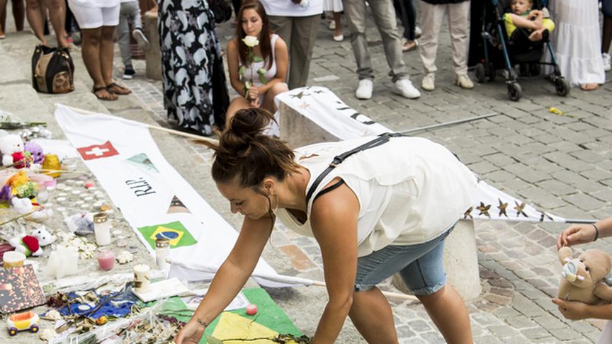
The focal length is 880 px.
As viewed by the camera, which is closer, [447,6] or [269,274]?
[269,274]

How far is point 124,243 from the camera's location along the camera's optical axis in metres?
4.70

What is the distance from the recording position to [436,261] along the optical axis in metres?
3.63

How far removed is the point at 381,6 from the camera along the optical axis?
8.35 meters

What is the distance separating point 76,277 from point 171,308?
0.59 metres

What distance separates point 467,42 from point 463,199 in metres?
5.58

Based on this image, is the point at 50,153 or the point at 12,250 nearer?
the point at 12,250

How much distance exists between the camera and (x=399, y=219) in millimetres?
3286

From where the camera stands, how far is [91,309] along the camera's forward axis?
3997mm

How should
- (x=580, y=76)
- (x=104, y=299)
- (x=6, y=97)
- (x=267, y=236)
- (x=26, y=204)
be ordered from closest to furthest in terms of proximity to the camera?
1. (x=267, y=236)
2. (x=104, y=299)
3. (x=26, y=204)
4. (x=6, y=97)
5. (x=580, y=76)

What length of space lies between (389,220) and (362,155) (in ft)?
0.87

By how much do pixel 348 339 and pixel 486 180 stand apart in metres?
2.77

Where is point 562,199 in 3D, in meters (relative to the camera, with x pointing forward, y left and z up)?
(6.11, -1.77, -0.19)

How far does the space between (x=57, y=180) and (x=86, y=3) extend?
268 centimetres

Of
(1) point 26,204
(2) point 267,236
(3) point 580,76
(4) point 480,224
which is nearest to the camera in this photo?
(2) point 267,236

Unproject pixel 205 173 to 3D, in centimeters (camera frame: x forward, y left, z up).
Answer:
(648, 75, -1)

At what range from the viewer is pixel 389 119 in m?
7.91

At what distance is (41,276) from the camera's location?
14.1 ft

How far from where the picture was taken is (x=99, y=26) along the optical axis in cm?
785

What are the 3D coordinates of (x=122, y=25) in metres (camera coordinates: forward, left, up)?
(9.16, 1.91, 1.53)

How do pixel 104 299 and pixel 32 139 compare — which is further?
pixel 32 139

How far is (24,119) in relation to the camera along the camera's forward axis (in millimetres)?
6450

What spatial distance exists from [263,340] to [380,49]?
6.70 metres
